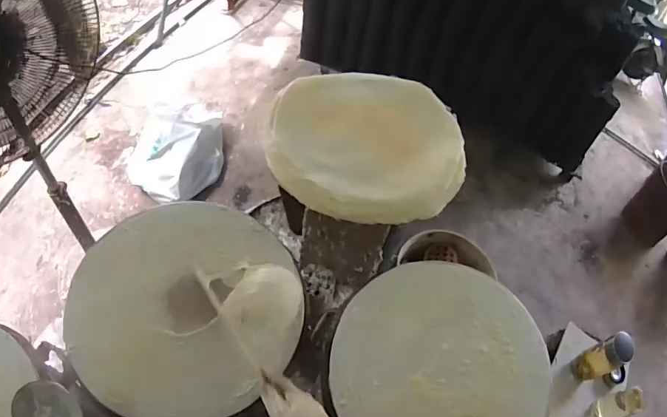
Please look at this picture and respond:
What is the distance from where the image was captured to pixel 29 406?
40.6cm

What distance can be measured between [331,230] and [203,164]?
98.5 centimetres

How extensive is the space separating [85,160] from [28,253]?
1.702ft

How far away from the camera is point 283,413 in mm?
520

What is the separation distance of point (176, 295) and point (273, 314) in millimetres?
153

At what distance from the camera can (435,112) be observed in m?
0.89

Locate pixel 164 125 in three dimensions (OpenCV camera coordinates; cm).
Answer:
(-67.4, -35.8, 175.3)

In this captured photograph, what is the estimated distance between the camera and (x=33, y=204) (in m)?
1.70

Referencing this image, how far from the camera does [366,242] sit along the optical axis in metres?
1.01

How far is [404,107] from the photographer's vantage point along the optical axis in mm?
862

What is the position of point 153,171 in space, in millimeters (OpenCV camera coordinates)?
(-706, -164, 1703)

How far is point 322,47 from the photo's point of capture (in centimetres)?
211.7

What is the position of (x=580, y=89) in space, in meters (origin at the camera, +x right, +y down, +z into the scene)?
(1.136, -0.594, 1.830)

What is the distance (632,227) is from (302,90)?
223.3cm

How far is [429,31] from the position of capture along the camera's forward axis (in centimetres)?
183.4

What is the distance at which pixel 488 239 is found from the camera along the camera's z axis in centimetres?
184.3

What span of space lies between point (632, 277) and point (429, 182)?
1917 mm
